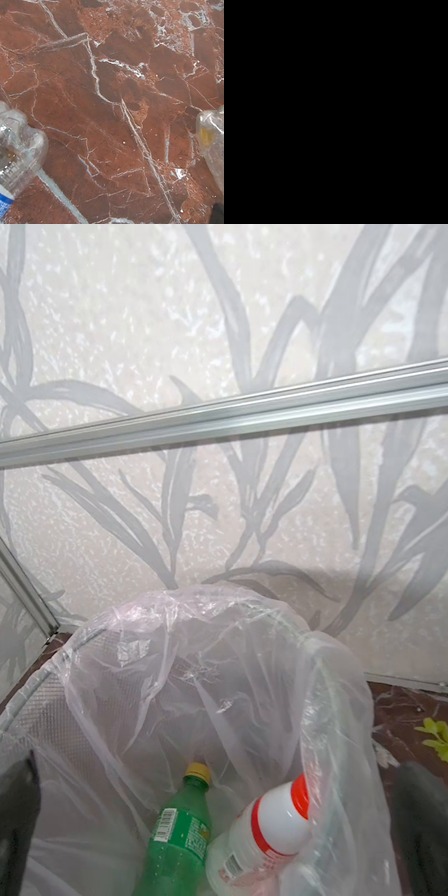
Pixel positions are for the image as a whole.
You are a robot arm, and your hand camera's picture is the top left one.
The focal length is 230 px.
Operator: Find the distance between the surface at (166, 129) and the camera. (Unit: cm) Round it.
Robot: 26
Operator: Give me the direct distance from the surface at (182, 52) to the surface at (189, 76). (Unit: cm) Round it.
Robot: 3
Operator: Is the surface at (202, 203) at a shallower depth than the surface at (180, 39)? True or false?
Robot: True
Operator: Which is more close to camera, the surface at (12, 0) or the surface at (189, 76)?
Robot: surface at (12, 0)
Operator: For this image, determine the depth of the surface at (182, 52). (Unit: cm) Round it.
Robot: 29
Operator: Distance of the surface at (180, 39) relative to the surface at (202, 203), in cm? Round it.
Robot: 18
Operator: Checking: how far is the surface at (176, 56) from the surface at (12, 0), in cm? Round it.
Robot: 20
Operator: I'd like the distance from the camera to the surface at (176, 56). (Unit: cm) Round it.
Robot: 29
